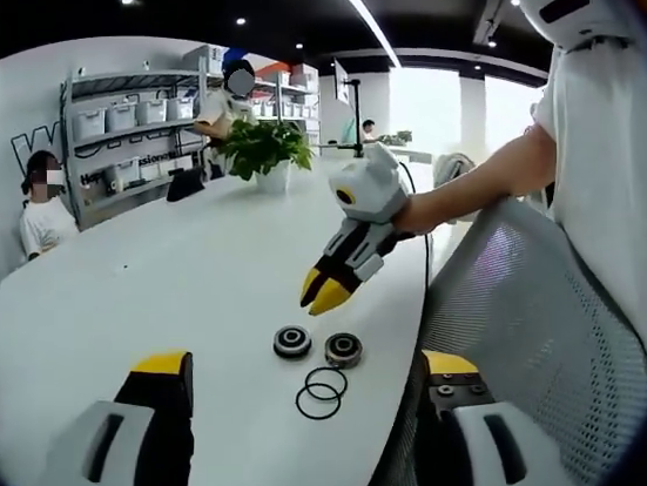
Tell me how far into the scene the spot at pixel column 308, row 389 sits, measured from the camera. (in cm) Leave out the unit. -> 22.8
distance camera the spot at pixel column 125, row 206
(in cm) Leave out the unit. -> 187.9
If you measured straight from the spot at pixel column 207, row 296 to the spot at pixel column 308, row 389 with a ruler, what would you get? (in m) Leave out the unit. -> 0.233
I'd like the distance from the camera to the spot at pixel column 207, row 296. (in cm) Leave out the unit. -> 36.8
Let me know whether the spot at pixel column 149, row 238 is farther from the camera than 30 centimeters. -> yes
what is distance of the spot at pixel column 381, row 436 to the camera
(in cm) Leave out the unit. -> 17.4
